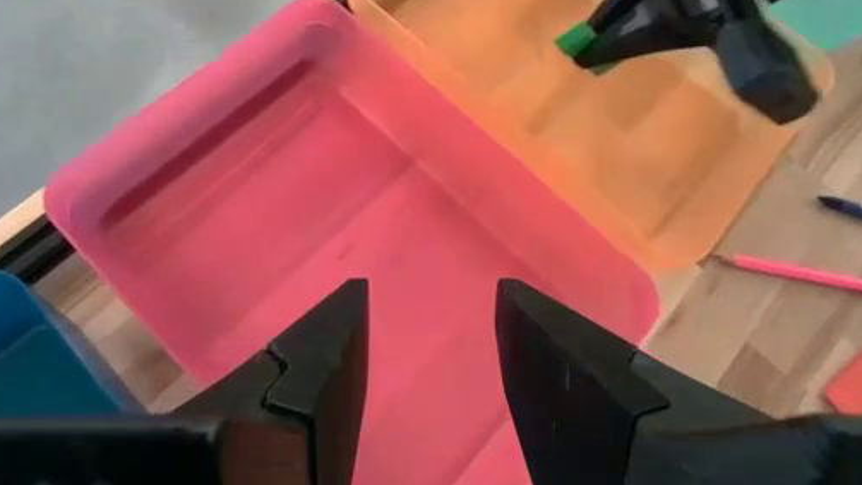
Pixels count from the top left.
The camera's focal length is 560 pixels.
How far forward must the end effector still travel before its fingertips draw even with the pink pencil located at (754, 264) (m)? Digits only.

0.221

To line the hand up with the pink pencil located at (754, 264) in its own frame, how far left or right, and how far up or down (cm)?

right by 22.0, then down by 9.6

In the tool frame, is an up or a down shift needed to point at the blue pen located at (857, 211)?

down

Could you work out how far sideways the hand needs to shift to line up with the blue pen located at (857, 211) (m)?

right by 0.303

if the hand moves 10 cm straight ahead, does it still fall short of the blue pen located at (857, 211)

Yes

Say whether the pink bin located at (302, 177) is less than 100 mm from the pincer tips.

No

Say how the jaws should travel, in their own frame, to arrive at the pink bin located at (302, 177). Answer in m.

left by 0.066, then down by 0.042, then forward by 0.232

